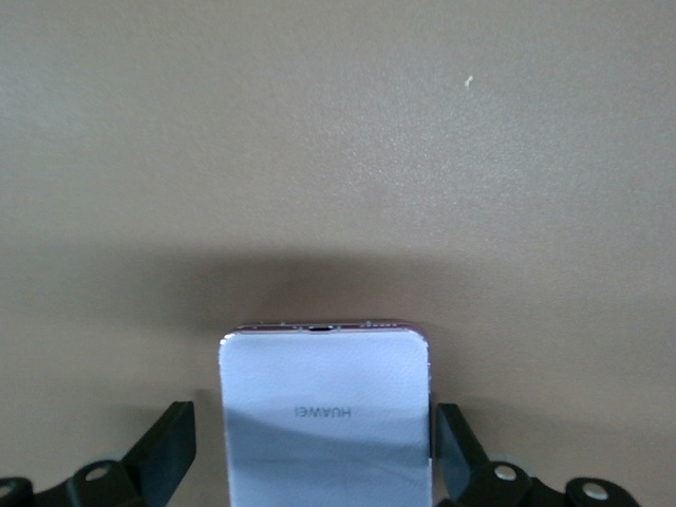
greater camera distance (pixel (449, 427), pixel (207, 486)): pixel (207, 486)
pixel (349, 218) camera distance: 15.0 cm
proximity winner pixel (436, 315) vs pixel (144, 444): pixel (144, 444)
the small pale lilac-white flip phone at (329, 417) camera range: 14.1 cm
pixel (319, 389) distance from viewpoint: 14.1 cm
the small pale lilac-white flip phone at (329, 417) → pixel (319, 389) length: 1.1 cm
